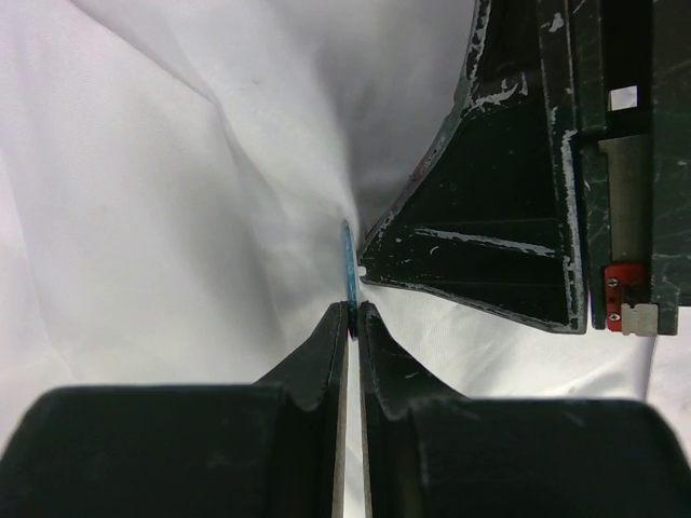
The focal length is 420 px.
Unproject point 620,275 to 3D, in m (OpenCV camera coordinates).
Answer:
(0.059, 0.004, 0.092)

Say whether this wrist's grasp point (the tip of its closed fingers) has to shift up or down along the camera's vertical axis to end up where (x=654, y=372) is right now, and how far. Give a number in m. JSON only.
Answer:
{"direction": "down", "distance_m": 0.033}

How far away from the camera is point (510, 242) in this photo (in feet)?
0.367

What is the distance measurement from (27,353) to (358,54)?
0.171 metres

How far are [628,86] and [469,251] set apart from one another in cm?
5.9

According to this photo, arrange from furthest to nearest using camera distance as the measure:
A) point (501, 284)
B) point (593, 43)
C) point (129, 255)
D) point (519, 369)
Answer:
point (519, 369) → point (129, 255) → point (501, 284) → point (593, 43)

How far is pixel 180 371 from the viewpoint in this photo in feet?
0.534

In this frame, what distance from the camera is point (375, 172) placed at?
0.163 metres

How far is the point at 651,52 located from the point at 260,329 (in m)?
0.146

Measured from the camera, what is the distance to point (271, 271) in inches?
6.53

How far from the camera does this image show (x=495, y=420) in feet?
0.106

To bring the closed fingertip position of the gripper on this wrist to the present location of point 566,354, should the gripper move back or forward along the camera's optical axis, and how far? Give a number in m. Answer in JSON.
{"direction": "forward", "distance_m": 0.038}

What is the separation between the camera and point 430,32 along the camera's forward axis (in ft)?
0.505

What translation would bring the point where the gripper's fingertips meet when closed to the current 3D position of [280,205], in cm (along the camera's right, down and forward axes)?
(-2.8, -4.0, 1.1)

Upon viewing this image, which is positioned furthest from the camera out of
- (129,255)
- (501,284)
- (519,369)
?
(519,369)

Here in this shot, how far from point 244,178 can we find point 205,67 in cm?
4.0

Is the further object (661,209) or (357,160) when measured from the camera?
(357,160)

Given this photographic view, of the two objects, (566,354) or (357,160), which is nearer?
(357,160)

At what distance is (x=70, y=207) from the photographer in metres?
0.142

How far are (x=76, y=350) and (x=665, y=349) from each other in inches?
9.89

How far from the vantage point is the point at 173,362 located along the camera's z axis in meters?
0.161

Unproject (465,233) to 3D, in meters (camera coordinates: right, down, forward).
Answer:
(0.033, -0.008, 0.122)

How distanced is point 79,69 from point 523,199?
13.9cm

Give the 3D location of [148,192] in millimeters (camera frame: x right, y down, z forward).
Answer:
(-71, -24, 147)

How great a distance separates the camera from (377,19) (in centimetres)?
15.1

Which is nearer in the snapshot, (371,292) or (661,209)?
(661,209)

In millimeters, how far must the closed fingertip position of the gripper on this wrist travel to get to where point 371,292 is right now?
21
